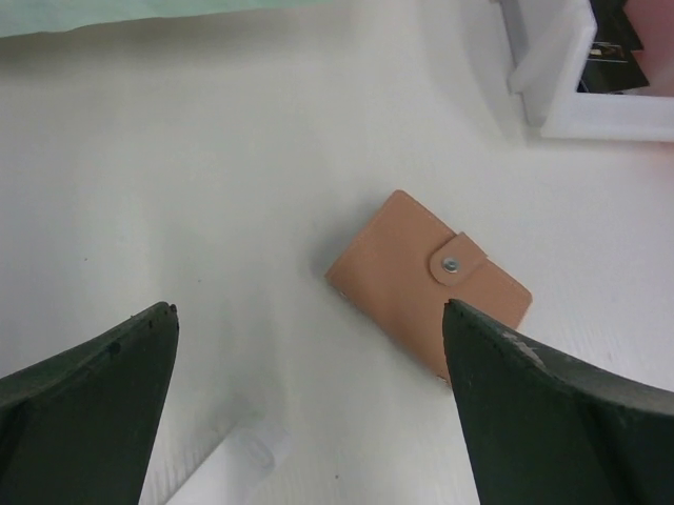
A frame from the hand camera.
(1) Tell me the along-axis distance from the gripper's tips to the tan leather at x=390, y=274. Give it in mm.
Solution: 74 mm
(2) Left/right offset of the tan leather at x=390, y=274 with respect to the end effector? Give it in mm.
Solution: 45 mm to the right
